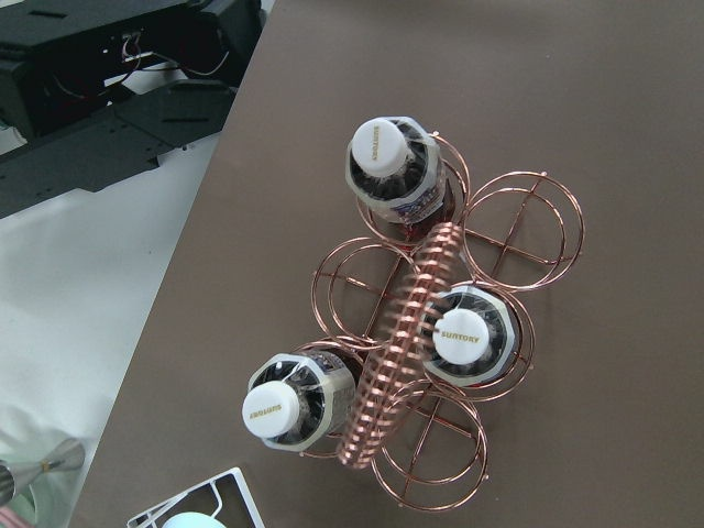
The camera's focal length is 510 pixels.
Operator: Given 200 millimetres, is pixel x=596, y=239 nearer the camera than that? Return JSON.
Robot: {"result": false}
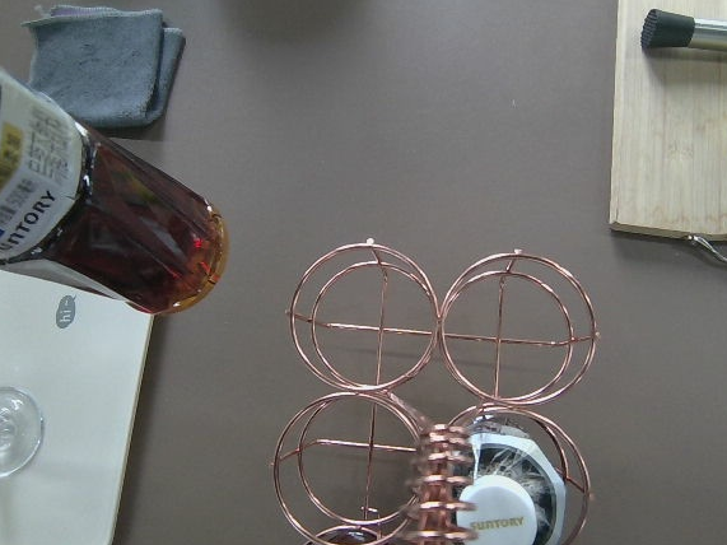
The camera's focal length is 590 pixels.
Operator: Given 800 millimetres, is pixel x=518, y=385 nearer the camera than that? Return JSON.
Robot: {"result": true}
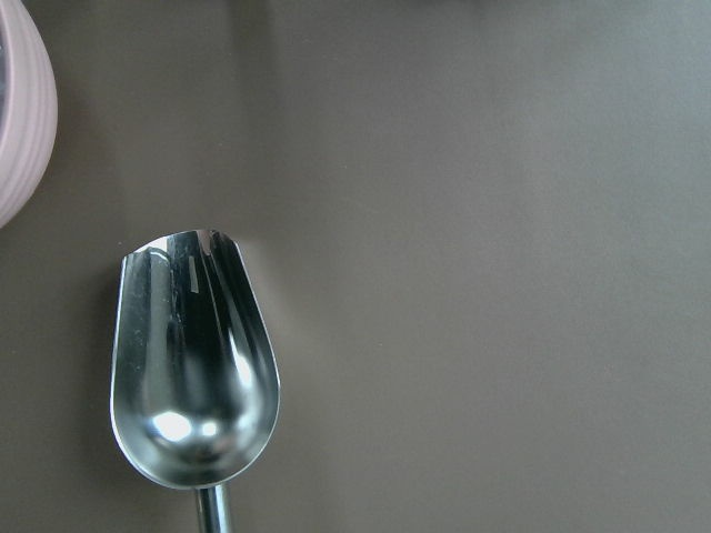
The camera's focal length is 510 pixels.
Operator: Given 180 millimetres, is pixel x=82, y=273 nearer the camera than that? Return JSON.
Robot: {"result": false}
